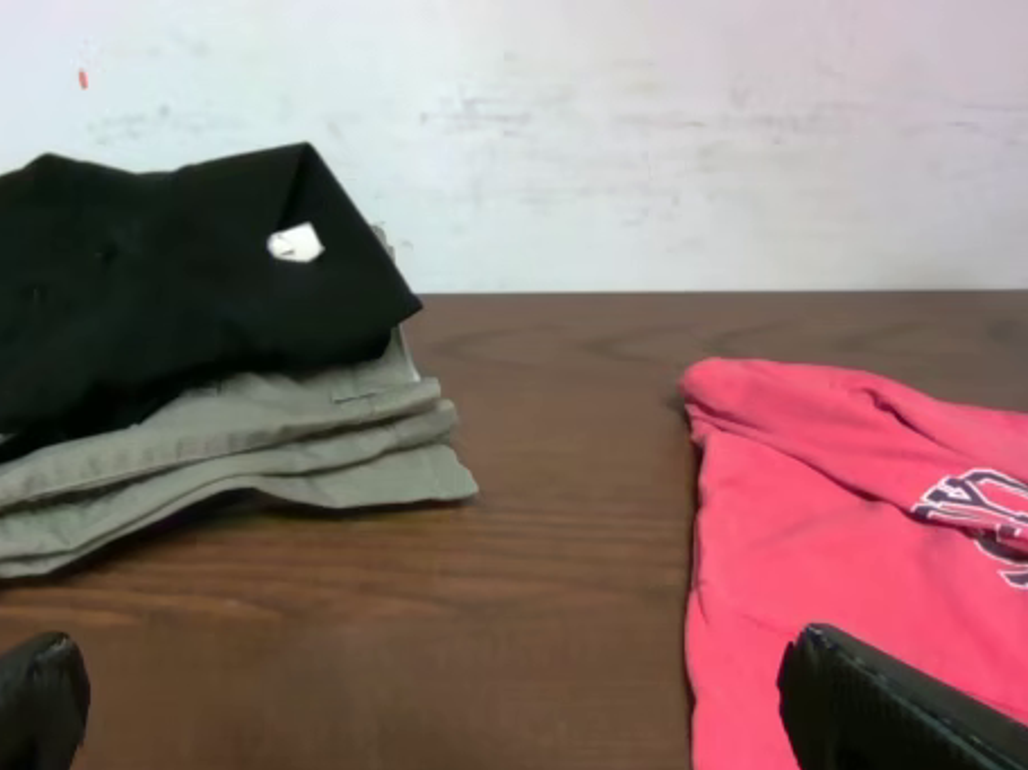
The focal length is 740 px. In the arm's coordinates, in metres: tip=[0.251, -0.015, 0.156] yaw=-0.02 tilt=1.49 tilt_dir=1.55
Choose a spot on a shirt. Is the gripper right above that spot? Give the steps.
Shirt: at (907, 563)
Where the gripper would land: below the picture
Offset right in the picture ≈ 0.232 m
Offset up in the picture ≈ 0.198 m
Picture right, in the arm's axes = (cos(yaw), sin(yaw)) = (cos(-0.02), sin(-0.02)) = (1.000, -0.020)
Picture up, in the arm's axes = (-sin(yaw), cos(yaw)) = (0.020, 1.000)
Move = offset right × picture right + offset up × picture up = 0.232 × (1.000, -0.020) + 0.198 × (0.020, 1.000) = (0.236, 0.193) m
New position = tip + move = (0.251, -0.015) + (0.236, 0.193) = (0.487, 0.178) m
Length of the move = √(0.236² + 0.193²) = 0.305 m
Lined up (within 0.02 m)? 0.305 ≥ 0.02, so no
